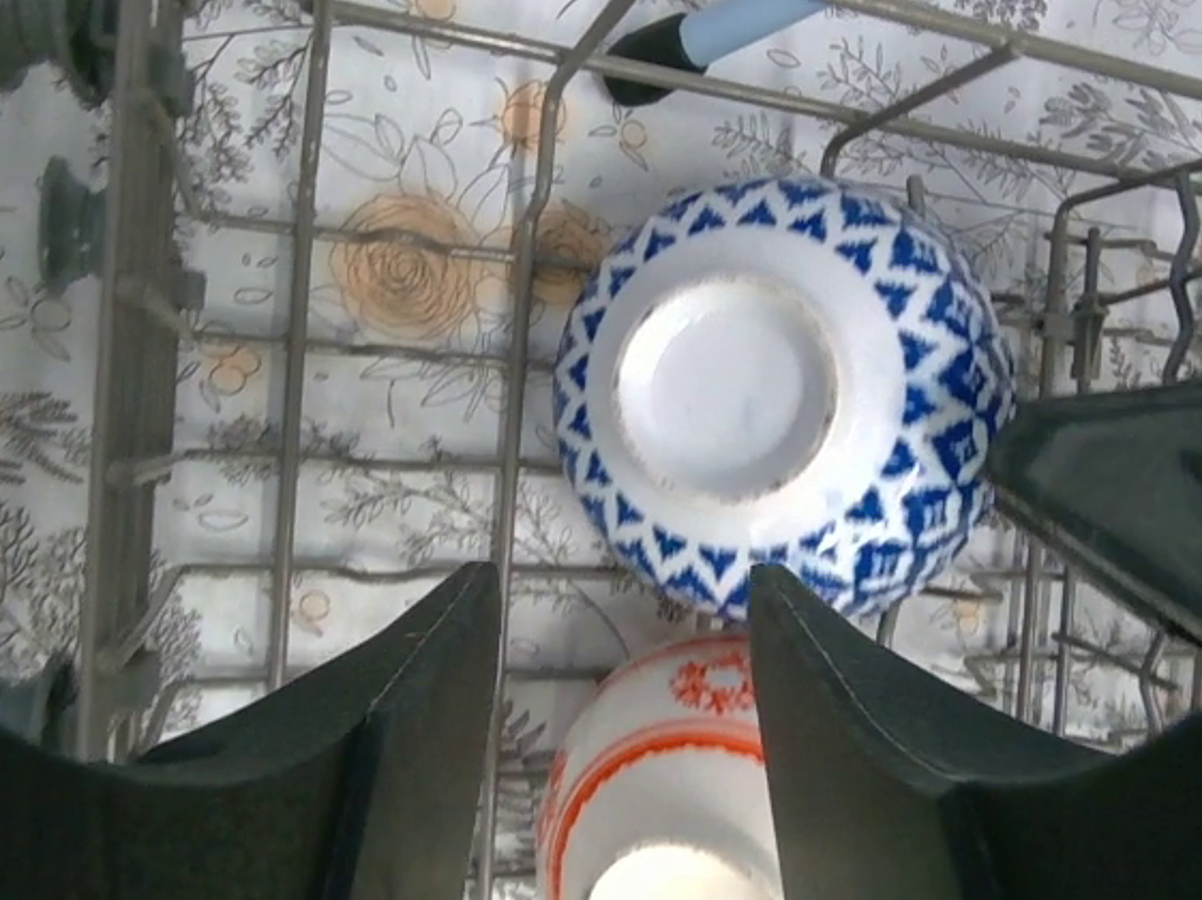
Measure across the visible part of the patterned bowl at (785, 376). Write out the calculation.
True size ≈ 10.4 cm
Edge pixels: (556, 398), (1014, 398)
Size in pixels = 1014 − 556 = 458 px
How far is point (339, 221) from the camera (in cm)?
23.9
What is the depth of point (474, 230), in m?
0.252
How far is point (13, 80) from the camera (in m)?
0.150
